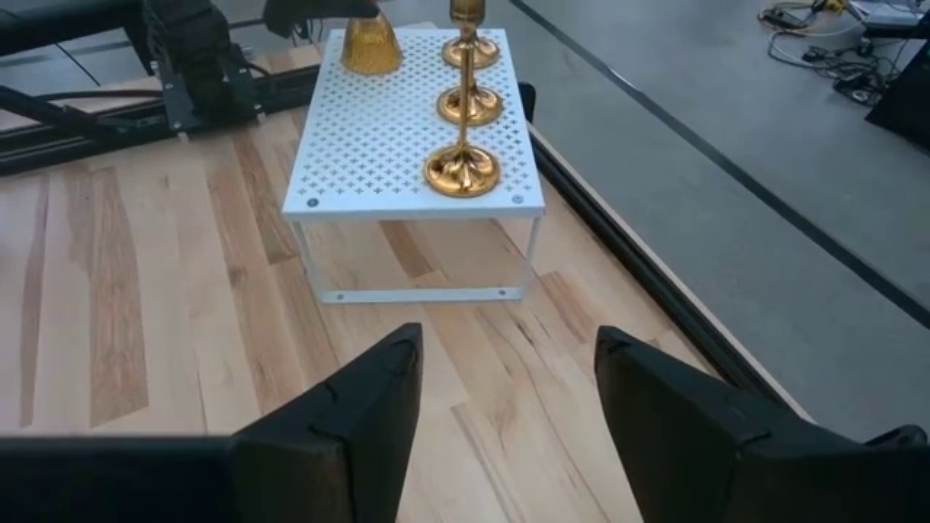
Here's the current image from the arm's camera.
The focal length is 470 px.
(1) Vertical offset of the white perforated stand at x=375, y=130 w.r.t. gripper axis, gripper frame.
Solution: Up by 1.7 cm
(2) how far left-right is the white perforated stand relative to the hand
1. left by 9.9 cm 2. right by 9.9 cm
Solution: 1
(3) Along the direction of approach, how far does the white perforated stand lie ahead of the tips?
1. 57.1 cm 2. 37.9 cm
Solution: 2
